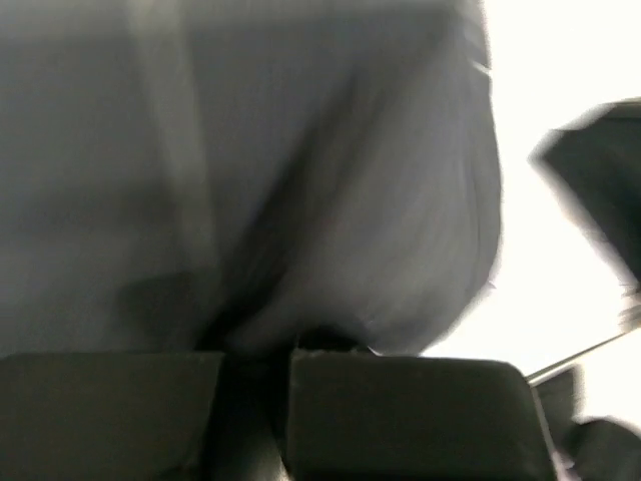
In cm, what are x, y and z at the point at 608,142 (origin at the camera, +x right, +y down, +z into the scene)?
(9.7, -3.4, 13.1)

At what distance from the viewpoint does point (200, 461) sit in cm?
3.4

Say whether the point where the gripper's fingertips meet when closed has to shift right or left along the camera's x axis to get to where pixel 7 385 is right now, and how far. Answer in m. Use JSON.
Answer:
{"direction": "left", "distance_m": 0.020}

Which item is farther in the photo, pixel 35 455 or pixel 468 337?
pixel 468 337

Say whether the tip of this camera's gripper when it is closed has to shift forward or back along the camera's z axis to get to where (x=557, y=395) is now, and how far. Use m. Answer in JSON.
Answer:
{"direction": "forward", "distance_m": 0.331}

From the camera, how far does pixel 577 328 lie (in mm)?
483

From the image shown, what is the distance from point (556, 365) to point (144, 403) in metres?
0.560

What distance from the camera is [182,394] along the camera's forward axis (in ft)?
0.105

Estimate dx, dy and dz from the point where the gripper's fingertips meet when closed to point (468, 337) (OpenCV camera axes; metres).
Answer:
(0.158, 0.079, 0.255)

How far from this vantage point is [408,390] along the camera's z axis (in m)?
0.032

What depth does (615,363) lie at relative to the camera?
53.6 cm

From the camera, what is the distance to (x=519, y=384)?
0.033 m

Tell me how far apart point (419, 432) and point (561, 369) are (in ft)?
1.843

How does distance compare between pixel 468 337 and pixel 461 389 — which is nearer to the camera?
pixel 461 389

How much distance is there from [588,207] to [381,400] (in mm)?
143

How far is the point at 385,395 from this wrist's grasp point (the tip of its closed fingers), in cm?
11.8

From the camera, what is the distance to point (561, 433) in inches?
18.12

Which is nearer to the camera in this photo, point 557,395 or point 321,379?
point 321,379

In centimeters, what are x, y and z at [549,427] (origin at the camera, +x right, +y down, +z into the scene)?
(27.2, 21.7, 46.2)

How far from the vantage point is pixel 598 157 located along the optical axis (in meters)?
0.134

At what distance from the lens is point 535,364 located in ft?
1.515

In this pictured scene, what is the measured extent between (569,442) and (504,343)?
15.0cm

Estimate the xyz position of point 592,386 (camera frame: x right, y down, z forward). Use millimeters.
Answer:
(366, 191, 524)

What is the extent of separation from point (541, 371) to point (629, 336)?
176mm
